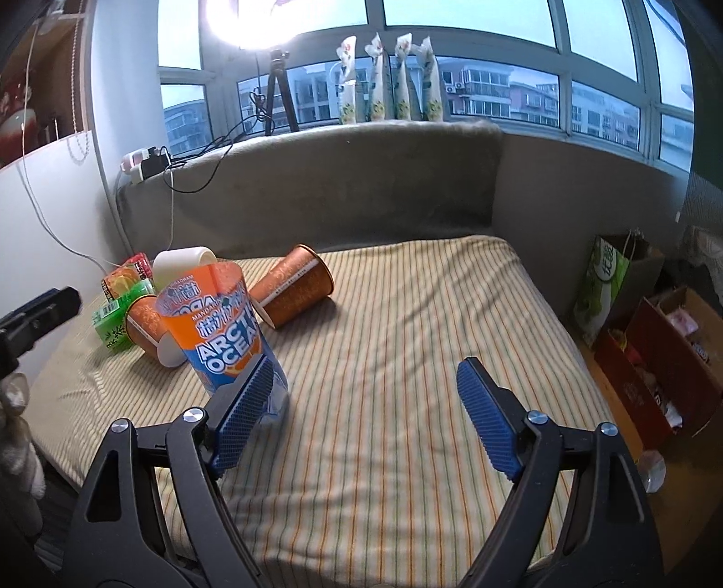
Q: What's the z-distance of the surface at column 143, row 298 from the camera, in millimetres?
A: 269 mm
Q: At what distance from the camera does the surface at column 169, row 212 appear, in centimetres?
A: 47 cm
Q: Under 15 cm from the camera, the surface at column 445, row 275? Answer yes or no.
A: no
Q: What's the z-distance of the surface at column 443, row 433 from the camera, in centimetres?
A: 19 cm
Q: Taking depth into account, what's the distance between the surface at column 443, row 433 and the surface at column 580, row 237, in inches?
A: 21 in
